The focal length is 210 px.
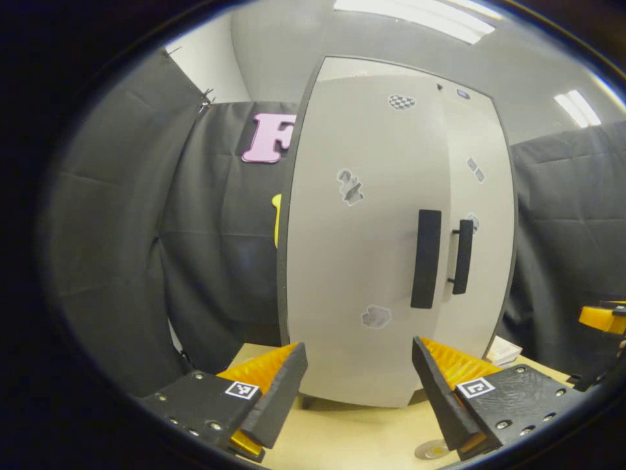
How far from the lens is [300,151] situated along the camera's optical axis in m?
0.354

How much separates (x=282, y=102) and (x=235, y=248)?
87.4 centimetres

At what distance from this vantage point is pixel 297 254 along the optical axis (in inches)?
13.63

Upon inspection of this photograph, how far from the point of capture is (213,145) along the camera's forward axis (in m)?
0.810

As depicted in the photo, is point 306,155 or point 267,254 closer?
point 306,155

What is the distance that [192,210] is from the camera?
0.764 meters

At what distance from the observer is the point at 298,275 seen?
1.127 ft

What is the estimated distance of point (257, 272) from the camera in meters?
0.807

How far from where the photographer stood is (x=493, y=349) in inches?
16.89

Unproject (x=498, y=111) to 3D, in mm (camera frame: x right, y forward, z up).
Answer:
(502, 311, 423)

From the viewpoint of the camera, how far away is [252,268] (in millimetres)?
804

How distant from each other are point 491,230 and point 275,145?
91.2 cm

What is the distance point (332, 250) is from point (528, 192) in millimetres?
1000

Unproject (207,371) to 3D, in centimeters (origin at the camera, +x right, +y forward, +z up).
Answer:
(-57.9, 72.5, -74.1)

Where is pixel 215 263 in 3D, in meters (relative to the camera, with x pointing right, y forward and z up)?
(-0.399, 0.773, -0.124)

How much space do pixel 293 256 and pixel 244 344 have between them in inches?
29.08

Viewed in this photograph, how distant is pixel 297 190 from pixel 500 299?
1.753 ft

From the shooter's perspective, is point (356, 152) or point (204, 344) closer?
point (356, 152)

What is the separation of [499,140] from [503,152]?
4.4 cm

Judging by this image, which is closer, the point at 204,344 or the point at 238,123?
the point at 204,344

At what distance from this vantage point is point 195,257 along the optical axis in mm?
751
